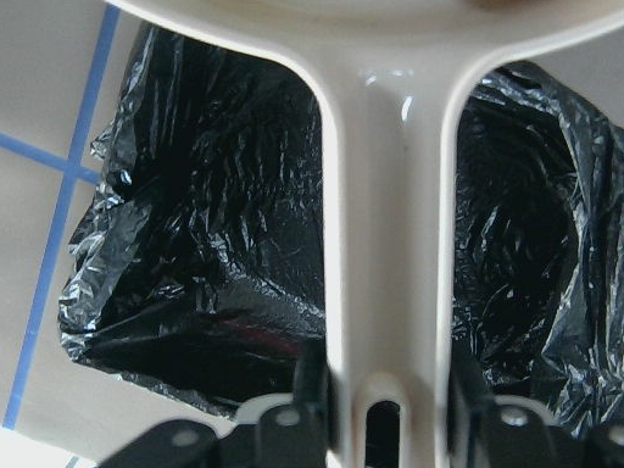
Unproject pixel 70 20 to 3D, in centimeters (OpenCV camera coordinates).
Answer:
(-17.0, -15.1, 41.2)

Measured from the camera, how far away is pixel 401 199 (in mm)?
131

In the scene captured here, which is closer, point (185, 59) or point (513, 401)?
point (513, 401)

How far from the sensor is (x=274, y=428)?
10.5cm

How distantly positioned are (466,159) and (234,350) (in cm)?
20.4

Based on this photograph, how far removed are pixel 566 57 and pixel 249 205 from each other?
235 millimetres

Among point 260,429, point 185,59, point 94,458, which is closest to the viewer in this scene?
point 260,429

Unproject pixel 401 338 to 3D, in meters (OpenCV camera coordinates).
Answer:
(0.022, 0.026, 0.137)

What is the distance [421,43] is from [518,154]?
0.261 metres

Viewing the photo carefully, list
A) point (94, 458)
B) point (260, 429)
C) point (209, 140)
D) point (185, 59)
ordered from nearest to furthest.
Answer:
point (260, 429) → point (185, 59) → point (209, 140) → point (94, 458)

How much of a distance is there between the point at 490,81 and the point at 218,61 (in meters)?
0.173

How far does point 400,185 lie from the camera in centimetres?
13.1

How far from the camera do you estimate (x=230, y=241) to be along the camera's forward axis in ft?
1.277

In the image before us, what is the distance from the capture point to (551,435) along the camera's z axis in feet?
0.342

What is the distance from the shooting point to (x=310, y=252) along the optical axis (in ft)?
1.290

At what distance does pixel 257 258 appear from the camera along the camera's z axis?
39.3 centimetres

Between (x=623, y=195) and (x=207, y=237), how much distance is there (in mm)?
257

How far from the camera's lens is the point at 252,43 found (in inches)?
5.08

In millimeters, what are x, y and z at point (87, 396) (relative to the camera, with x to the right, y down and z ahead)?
(-184, 134, 468)

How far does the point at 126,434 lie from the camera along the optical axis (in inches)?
18.41

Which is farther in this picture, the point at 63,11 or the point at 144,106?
the point at 63,11

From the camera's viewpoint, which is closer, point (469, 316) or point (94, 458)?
point (469, 316)

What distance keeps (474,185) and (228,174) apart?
165mm
